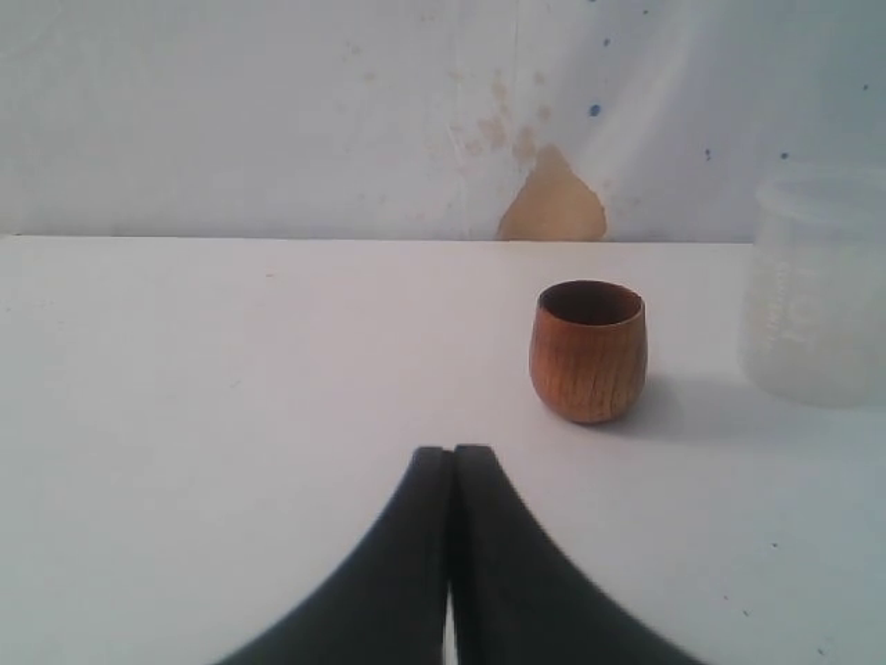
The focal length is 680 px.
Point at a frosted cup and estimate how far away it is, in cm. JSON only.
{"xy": [813, 322], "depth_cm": 44.3}
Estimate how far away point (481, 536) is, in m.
0.085
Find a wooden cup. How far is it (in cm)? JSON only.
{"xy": [589, 333], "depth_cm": 40.9}
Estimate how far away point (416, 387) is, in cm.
49.5
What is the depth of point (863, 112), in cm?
63.8
